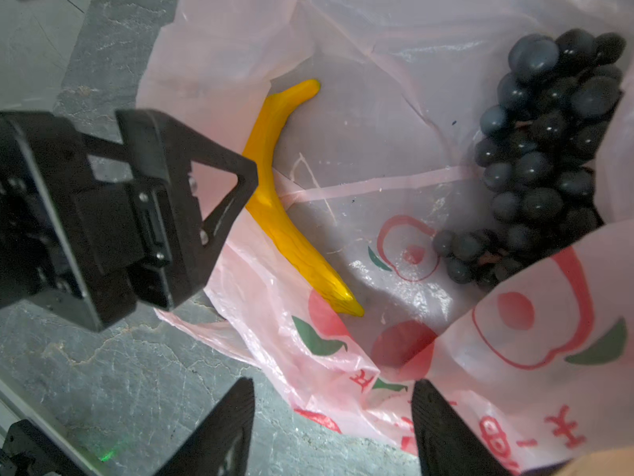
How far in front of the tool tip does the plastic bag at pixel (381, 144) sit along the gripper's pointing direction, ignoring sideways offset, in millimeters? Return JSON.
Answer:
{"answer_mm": 164}
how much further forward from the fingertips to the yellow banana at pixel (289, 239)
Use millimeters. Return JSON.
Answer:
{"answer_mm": 118}
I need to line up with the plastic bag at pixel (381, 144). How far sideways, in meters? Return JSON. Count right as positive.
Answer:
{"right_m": 0.042}
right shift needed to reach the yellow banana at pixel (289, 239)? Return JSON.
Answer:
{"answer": false}
